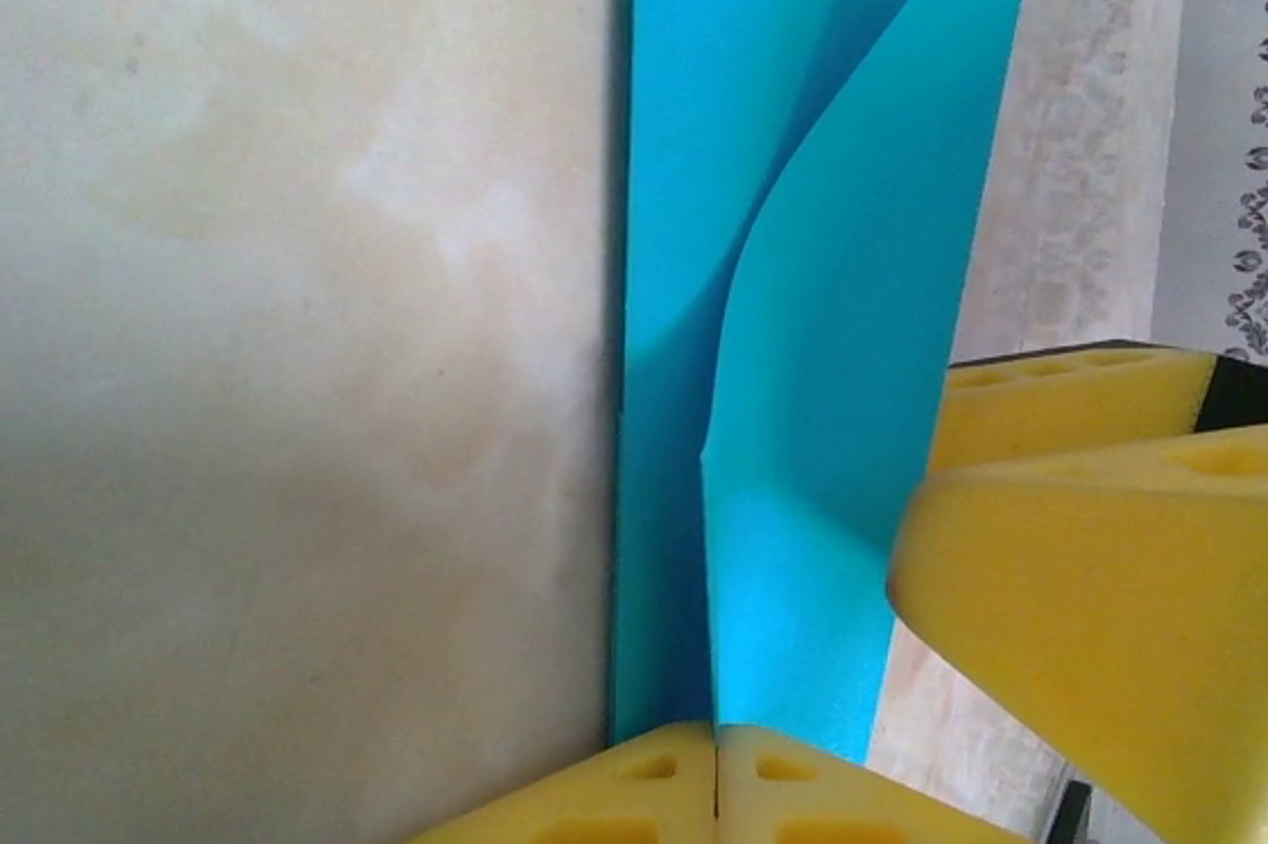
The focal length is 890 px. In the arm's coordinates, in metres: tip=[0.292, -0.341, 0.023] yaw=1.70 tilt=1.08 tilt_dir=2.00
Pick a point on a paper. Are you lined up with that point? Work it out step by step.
Paper: pixel (770, 347)
Spot straight below the gripper: (717, 769)
Offset right in the picture ≈ 0.012 m
Offset up in the picture ≈ 0.043 m
Picture right, in the arm's axes = (cos(yaw), sin(yaw)) = (cos(1.70), sin(1.70)) = (-0.129, 0.992)
Picture up, in the arm's axes = (-sin(yaw), cos(yaw)) = (-0.992, -0.129)
Move = offset right × picture right + offset up × picture up = 0.012 × (-0.129, 0.992) + 0.043 × (-0.992, -0.129) = (-0.044, 0.006) m
Goal = tip + move = (0.292, -0.341) + (-0.044, 0.006) = (0.248, -0.335) m
Length of the move = √((-0.044)² + 0.006²) = 0.044 m
Lined up (within 0.02 m)? 0.044 ≥ 0.02, so no
